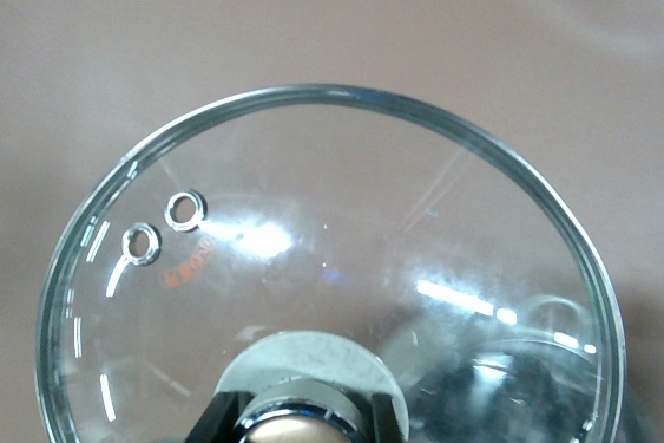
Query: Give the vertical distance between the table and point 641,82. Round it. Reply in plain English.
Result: Measured up from the table, point 641,82 is at 0 centimeters.
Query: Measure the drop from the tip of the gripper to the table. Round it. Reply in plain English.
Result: The fingertips are 34 centimeters off the table.
